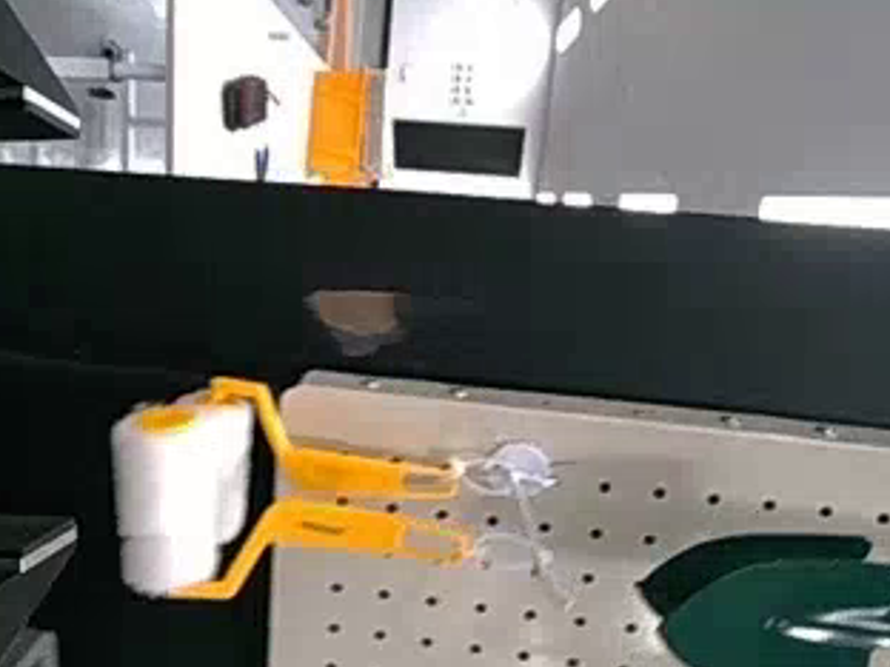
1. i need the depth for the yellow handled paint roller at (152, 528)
Around 27.2 centimeters.
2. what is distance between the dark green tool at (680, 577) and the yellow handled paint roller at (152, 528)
Around 22.4 centimeters.
